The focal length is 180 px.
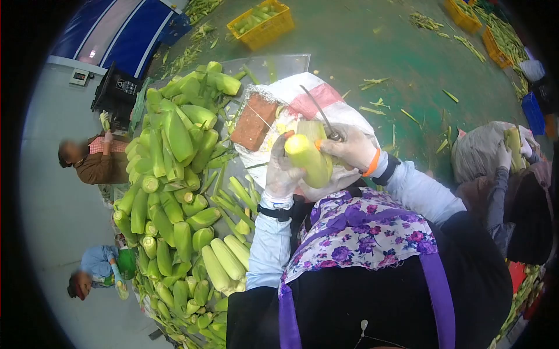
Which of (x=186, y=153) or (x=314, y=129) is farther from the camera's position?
(x=186, y=153)

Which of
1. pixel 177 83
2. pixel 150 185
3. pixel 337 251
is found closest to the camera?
pixel 337 251

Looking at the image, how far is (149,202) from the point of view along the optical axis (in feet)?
1.99

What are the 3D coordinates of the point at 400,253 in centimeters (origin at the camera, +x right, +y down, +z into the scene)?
(13.0, 9.1, 17.9)

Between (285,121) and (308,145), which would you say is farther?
(285,121)

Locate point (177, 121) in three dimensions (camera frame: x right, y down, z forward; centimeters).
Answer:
(-40.8, -20.1, 50.3)

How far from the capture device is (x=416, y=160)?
1258 mm

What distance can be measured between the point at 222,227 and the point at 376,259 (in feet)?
2.10

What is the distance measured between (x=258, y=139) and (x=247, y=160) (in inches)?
3.26

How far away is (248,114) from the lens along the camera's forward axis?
599mm

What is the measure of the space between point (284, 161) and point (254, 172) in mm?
270

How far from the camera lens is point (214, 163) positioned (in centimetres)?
66.9

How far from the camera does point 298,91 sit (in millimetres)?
598

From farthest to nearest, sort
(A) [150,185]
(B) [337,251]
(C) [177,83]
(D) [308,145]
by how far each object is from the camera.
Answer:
(C) [177,83], (A) [150,185], (D) [308,145], (B) [337,251]

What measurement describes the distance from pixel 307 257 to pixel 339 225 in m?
0.08

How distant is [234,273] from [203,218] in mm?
256

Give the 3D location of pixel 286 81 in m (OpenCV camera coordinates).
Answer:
(-0.030, -0.370, 0.604)

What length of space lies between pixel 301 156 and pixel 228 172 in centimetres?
47.1

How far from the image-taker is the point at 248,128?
59.6 cm

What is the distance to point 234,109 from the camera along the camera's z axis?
2.225ft

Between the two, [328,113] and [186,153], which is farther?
[328,113]

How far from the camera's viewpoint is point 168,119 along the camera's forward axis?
1.622 feet

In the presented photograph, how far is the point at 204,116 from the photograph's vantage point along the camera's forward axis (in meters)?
0.59
